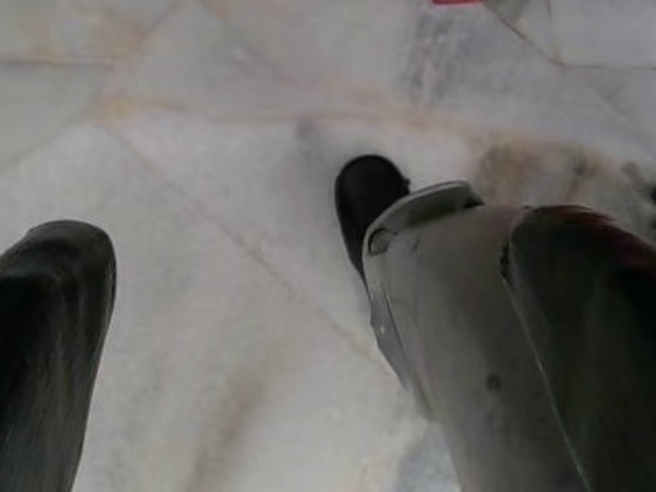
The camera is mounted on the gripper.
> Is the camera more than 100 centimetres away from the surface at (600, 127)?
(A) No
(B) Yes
(A) No
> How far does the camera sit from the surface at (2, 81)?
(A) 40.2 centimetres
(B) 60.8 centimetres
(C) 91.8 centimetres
(B) 60.8 centimetres
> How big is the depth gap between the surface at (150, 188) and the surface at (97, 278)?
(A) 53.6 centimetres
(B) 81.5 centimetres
(A) 53.6 centimetres
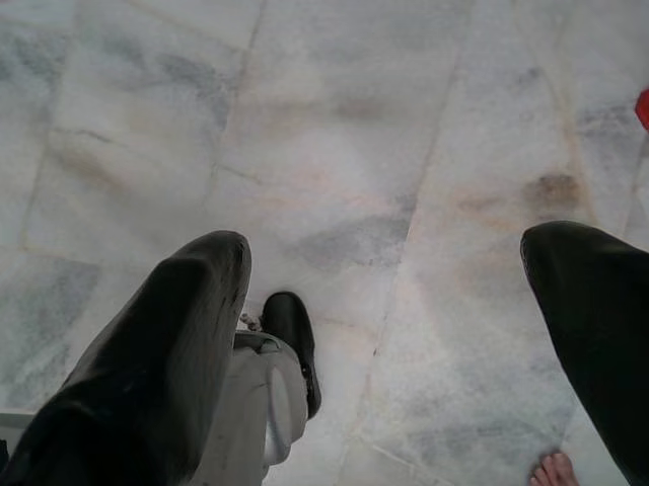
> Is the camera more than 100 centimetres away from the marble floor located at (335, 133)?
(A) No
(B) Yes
(A) No
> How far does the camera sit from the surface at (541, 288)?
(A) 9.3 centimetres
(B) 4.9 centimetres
(A) 9.3 centimetres
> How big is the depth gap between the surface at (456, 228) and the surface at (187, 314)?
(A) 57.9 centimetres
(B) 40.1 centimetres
(A) 57.9 centimetres
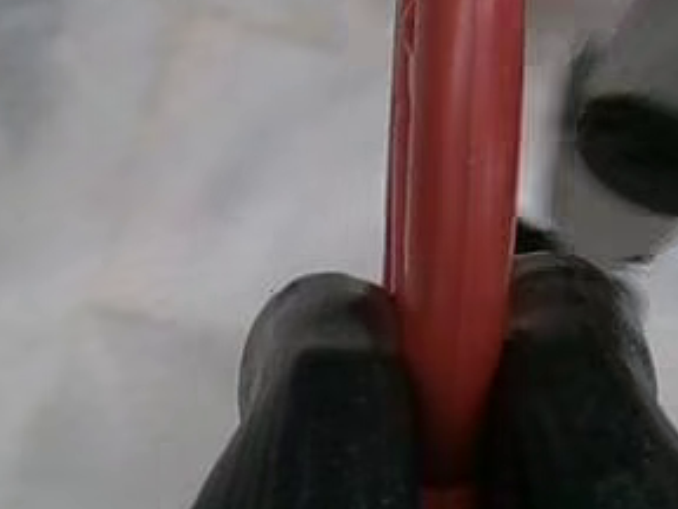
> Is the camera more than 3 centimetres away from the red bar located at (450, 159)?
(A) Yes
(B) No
(A) Yes
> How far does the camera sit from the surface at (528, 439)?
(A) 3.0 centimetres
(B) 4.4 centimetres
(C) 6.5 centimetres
(C) 6.5 centimetres
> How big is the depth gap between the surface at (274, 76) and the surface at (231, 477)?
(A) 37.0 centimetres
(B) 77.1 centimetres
(B) 77.1 centimetres
